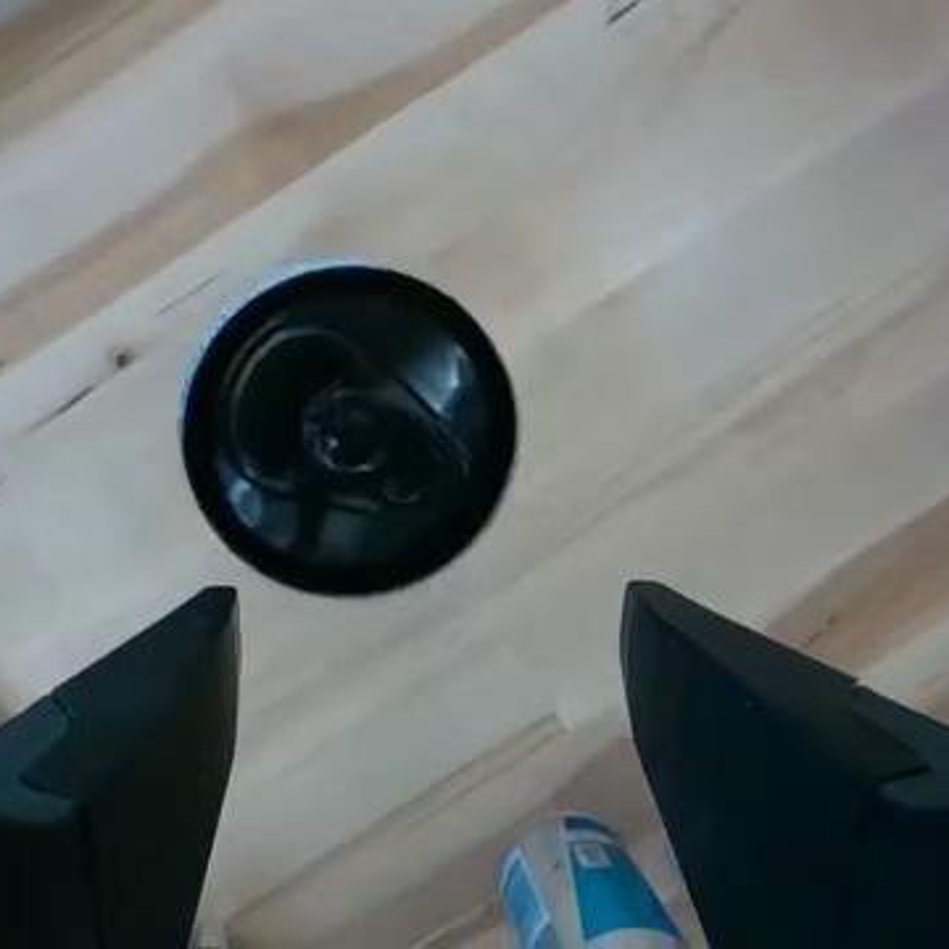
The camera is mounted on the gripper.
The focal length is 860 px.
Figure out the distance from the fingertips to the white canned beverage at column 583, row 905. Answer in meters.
0.228
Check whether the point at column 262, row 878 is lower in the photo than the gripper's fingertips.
yes
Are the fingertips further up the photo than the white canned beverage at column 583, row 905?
yes
